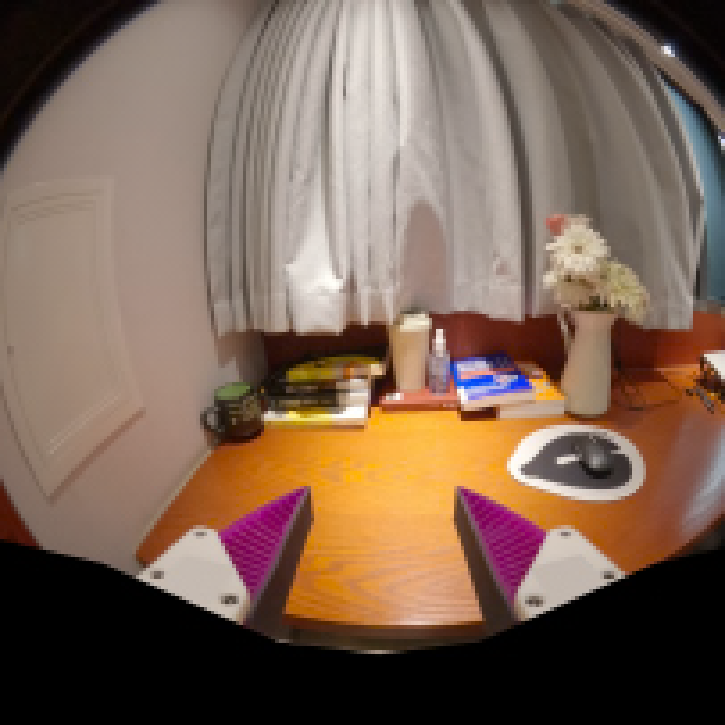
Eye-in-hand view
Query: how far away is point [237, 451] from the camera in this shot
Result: I'd estimate 0.548 metres.
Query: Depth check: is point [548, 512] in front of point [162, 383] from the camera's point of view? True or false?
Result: True
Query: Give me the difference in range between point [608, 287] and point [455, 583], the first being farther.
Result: The gap is 0.128 metres.
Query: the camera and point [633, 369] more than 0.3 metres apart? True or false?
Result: True
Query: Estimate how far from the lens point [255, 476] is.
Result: About 0.475 metres.
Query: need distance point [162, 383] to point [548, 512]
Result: The distance is about 0.606 metres.
